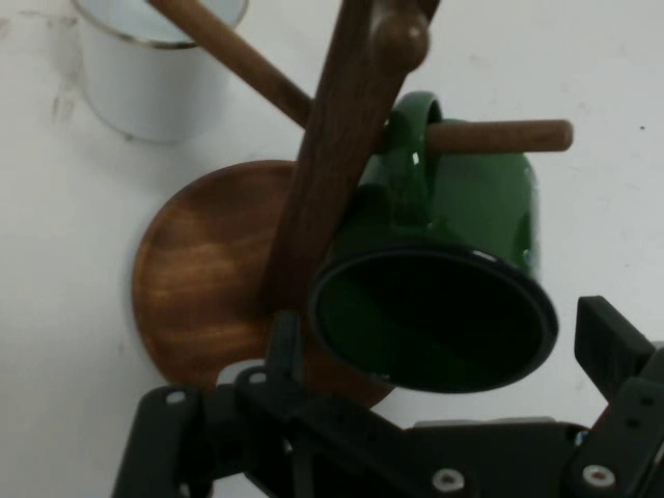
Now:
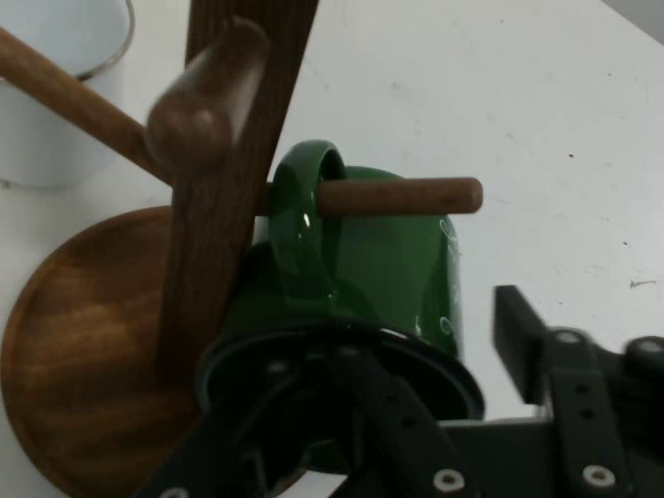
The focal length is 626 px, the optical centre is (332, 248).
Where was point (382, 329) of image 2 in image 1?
[474, 251]
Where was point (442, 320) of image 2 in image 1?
[525, 252]
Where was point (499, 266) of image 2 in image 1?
[568, 230]
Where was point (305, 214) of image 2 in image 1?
[415, 152]
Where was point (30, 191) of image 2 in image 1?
[149, 144]
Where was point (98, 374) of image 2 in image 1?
[211, 301]
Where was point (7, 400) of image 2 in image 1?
[138, 318]
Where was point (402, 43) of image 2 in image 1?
[479, 18]
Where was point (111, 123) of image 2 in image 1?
[261, 70]
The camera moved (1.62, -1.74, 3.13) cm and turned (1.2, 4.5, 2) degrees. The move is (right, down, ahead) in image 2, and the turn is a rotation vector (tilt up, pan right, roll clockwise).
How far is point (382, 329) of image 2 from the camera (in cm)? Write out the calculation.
Match in image 1: (474, 251)
Lens distortion: small
Without the rotation = (474, 251) rotated by (-1.2, -4.5, -2) degrees = (423, 260)
Disparity in y = 260 - 329 = -69 px
Pixels from centre = 260 - 248 = 12 px
Depth = (focal length · move down - pixels from centre · move ahead) / disparity = (626 · (-1.74) - 12 · 3.13) / (-69) = (-1089.24 - 37.56) / (-69) = -1126.8 / (-69) = 16.3 cm
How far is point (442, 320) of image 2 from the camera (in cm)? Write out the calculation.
Match in image 1: (525, 252)
Lens distortion: small
Without the rotation = (525, 252) rotated by (-1.2, -4.5, -2) degrees = (473, 259)
Disparity in y = 259 - 320 = -61 px
Pixels from centre = 259 - 248 = 11 px
Depth = (focal length · move down - pixels from centre · move ahead) / disparity = (626 · (-1.74) - 11 · 3.13) / (-61) = (-1089.24 - 34.43) / (-61) = -1123.67 / (-61) = 18.4 cm
